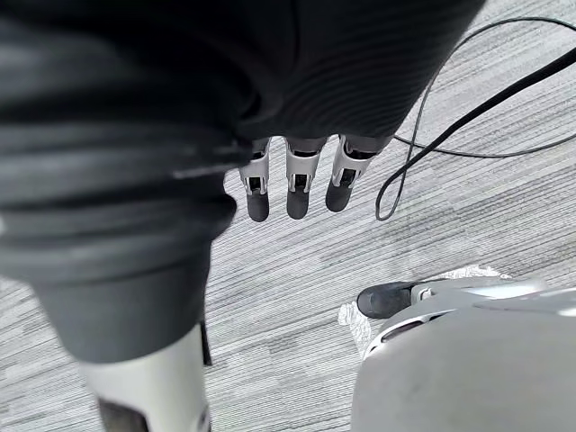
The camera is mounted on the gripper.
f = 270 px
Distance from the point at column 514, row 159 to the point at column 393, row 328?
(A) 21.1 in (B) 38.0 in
(A)
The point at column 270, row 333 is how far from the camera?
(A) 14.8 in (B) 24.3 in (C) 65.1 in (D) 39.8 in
(B)
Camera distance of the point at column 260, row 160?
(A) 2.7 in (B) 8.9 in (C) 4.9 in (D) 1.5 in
(C)
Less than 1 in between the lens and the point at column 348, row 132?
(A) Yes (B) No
(B)
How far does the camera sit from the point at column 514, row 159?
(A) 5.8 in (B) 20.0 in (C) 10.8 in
(B)
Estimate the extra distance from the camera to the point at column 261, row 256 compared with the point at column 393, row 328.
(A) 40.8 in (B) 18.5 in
(B)
